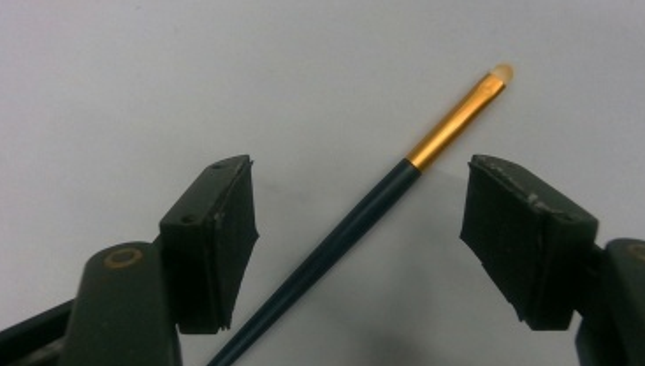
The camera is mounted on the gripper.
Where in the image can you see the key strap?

no key strap in this image

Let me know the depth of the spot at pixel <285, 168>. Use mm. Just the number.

124

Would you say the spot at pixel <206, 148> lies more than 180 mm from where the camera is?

no

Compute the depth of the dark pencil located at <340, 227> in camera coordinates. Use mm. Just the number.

121

